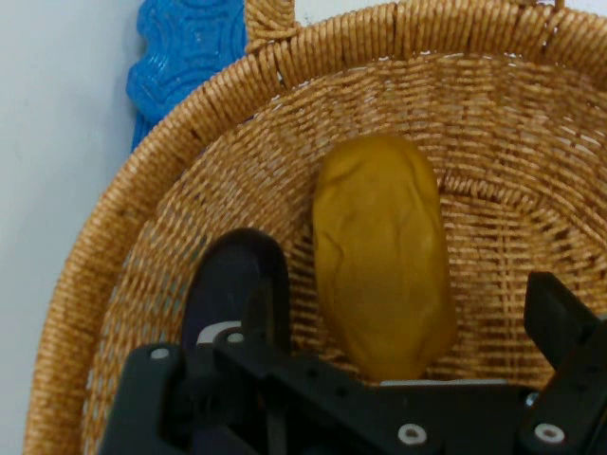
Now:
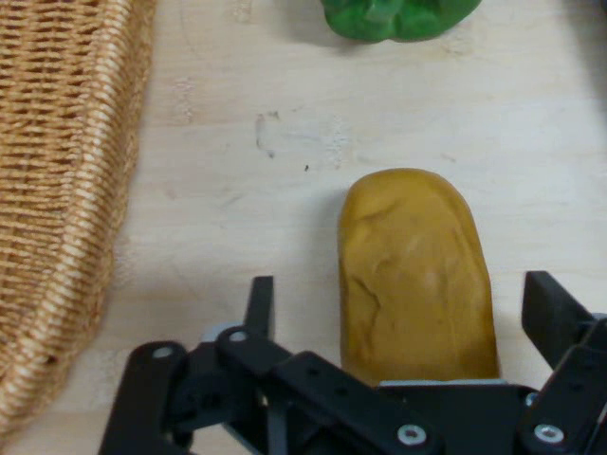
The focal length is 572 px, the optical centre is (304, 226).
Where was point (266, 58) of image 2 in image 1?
out of view
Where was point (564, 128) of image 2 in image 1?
out of view
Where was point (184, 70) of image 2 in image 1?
out of view
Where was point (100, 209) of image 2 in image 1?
out of view
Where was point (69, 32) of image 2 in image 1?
out of view
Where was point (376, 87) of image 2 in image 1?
out of view
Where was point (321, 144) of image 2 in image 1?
out of view
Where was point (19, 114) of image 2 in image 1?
out of view
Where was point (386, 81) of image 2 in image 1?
out of view
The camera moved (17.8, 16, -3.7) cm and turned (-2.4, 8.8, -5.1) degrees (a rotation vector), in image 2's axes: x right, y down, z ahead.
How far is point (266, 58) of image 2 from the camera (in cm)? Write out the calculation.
Match in image 1: out of view, so can't triangulate
Depth: about 26.2 cm
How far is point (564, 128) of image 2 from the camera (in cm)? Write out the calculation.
Match in image 1: out of view, so can't triangulate
Depth: about 23.5 cm
